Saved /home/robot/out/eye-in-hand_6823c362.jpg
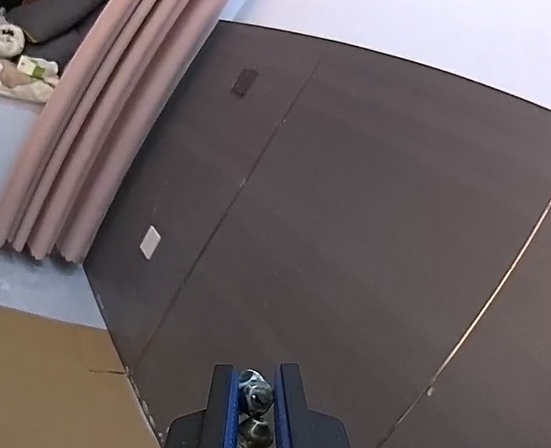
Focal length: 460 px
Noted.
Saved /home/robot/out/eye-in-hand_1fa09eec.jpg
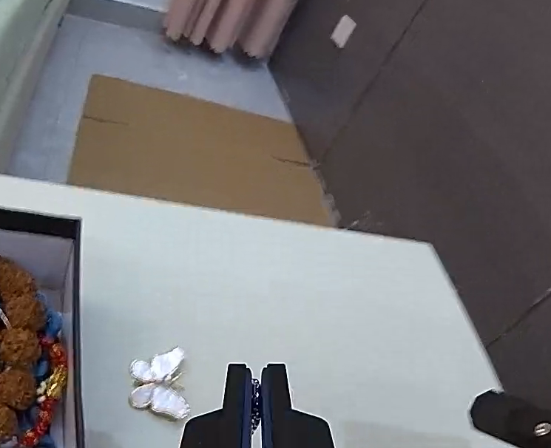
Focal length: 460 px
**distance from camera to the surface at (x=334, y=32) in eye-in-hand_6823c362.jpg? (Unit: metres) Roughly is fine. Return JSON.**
{"estimate_m": 1.3}

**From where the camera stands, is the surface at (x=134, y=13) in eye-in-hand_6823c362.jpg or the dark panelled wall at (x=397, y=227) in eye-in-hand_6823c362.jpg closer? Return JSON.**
{"estimate": "dark panelled wall at (x=397, y=227) in eye-in-hand_6823c362.jpg"}

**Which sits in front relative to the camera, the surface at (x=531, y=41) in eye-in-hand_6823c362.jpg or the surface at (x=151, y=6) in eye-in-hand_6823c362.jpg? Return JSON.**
{"estimate": "surface at (x=531, y=41) in eye-in-hand_6823c362.jpg"}

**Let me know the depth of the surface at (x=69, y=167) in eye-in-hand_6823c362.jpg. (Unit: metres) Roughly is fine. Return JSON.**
{"estimate_m": 1.5}

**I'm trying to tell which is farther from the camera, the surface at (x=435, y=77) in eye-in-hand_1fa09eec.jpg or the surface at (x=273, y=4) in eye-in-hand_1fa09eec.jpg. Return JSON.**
{"estimate": "surface at (x=273, y=4) in eye-in-hand_1fa09eec.jpg"}

